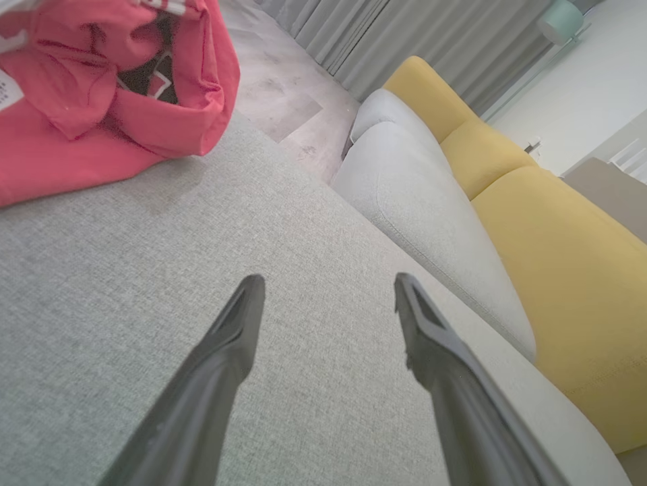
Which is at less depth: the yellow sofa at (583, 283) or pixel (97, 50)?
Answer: For the yellow sofa at (583, 283) versus pixel (97, 50), closer to the camera is pixel (97, 50).
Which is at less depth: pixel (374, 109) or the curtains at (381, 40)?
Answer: For pixel (374, 109) versus the curtains at (381, 40), closer to the camera is pixel (374, 109).
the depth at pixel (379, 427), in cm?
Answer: From where the picture was taken, pixel (379, 427) is about 19.9 cm away.
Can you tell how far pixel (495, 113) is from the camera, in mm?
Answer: The z-distance from the camera to pixel (495, 113) is 3050 mm.
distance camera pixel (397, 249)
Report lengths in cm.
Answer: Pixel (397, 249) lies at roughly 44.4 cm from the camera.
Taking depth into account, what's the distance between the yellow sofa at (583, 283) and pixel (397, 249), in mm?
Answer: The vector from the yellow sofa at (583, 283) to pixel (397, 249) has a length of 699 mm.
